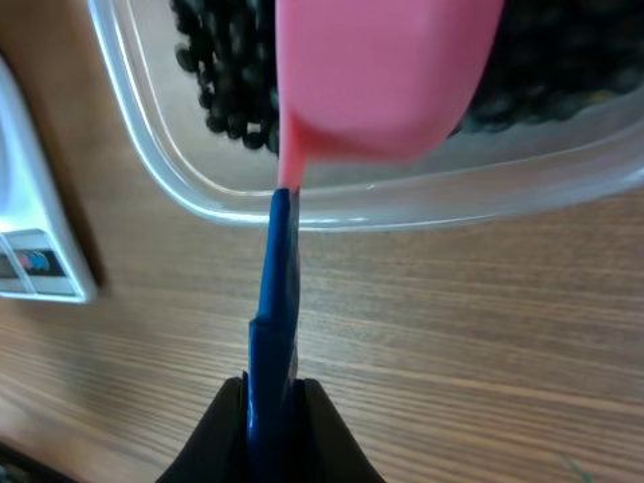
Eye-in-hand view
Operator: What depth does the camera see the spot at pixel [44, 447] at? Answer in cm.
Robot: Approx. 50.4 centimetres
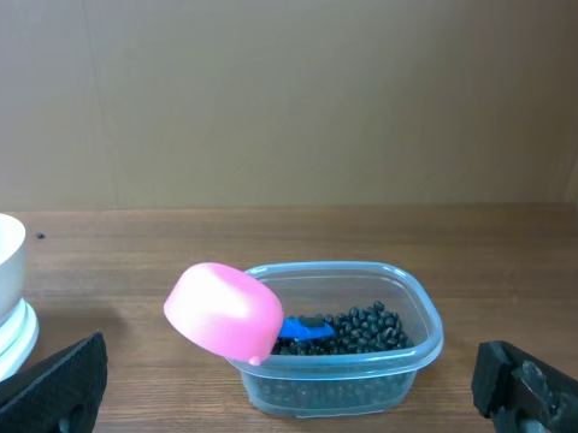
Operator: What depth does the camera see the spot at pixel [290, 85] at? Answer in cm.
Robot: Approx. 56.3 centimetres
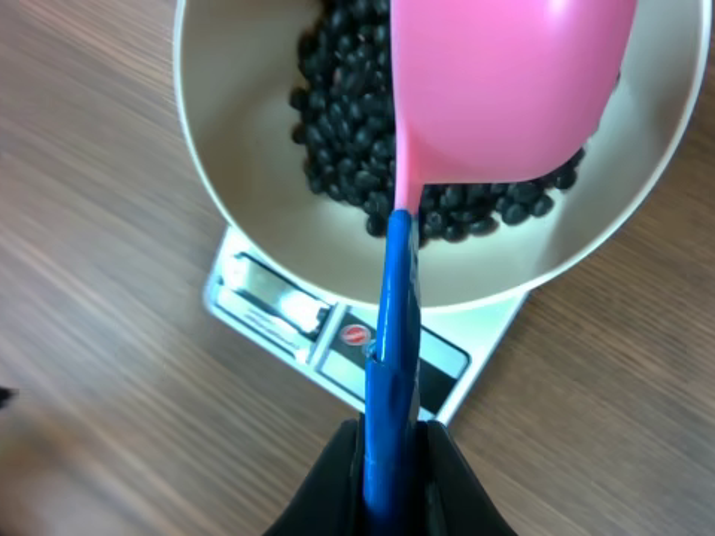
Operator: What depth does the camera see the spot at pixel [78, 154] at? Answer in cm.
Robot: Approx. 32.5 centimetres
